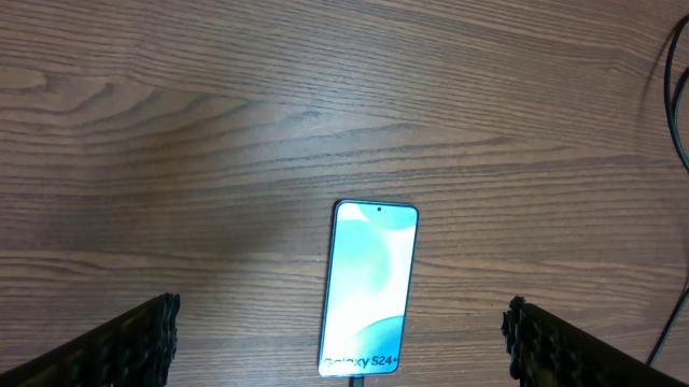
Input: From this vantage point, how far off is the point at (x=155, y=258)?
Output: Approximately 10.4in.
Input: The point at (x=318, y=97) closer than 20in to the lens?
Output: Yes.
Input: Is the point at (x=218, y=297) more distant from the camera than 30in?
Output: No.
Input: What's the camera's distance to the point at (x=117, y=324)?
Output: Approximately 2.9in.
